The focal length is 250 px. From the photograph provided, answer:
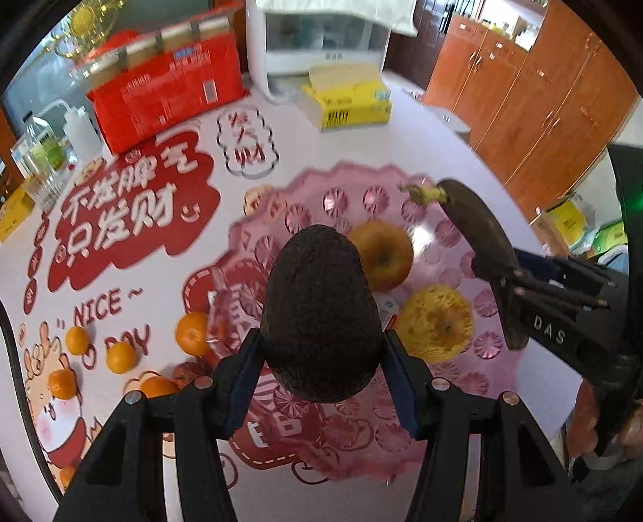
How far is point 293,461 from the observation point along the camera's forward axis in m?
0.167

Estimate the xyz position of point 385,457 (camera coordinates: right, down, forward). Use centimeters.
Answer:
(4.4, 13.2, 12.8)

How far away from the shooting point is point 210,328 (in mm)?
150

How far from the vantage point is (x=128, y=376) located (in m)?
0.179

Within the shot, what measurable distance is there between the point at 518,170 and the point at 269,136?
1.679 metres

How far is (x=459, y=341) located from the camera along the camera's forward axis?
0.568 feet

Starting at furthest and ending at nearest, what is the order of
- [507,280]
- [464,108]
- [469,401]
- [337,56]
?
1. [464,108]
2. [337,56]
3. [507,280]
4. [469,401]

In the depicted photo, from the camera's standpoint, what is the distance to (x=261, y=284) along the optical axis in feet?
0.654

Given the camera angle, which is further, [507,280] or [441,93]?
[441,93]

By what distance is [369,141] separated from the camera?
363mm

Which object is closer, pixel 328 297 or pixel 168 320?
pixel 328 297

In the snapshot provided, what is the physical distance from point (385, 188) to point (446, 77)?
78.74 inches

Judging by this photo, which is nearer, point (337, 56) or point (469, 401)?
point (469, 401)

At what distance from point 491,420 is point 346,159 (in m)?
0.343

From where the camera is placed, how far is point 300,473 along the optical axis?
161 millimetres

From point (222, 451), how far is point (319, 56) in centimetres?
54.2

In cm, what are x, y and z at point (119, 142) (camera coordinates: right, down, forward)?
(-35.4, -21.5, 29.9)

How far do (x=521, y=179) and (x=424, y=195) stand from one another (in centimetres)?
173.5

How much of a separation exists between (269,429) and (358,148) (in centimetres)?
36.5

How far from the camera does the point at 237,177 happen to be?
0.305 metres

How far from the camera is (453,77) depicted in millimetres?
1331

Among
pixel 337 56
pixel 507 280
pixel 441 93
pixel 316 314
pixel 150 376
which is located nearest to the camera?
pixel 316 314

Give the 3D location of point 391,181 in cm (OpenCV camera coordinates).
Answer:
(7.1, -8.2, 24.1)
